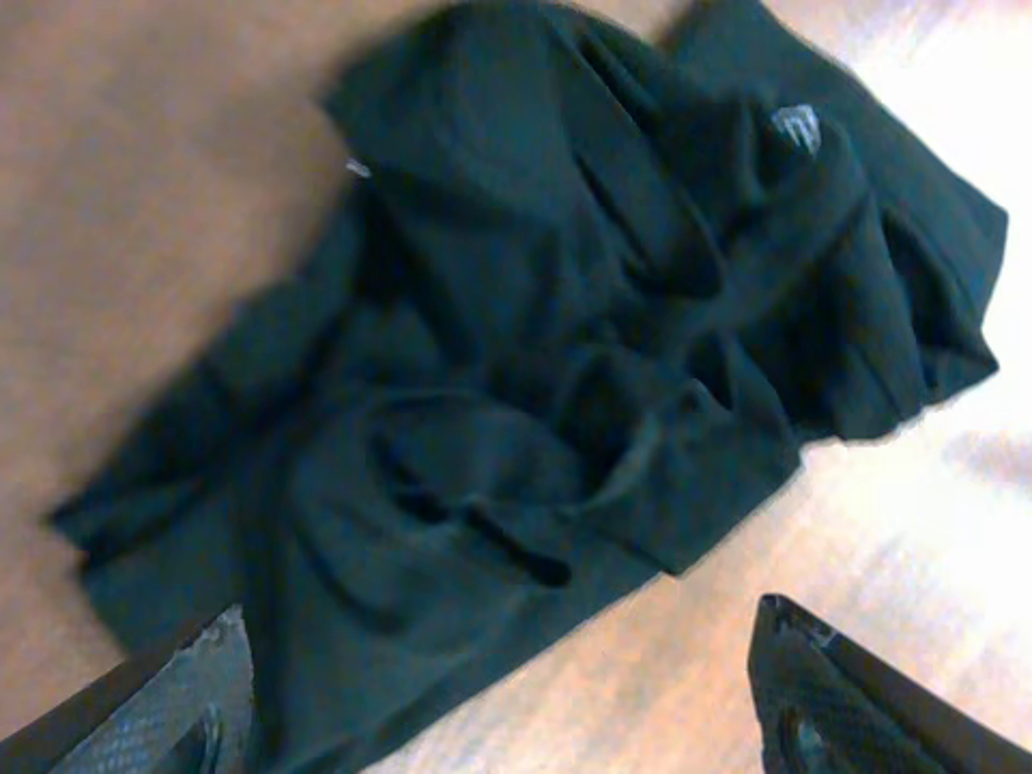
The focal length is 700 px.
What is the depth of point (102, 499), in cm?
26.7
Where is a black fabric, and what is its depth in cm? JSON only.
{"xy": [639, 287], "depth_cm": 25.0}
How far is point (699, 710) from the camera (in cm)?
30.4
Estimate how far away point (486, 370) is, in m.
0.251
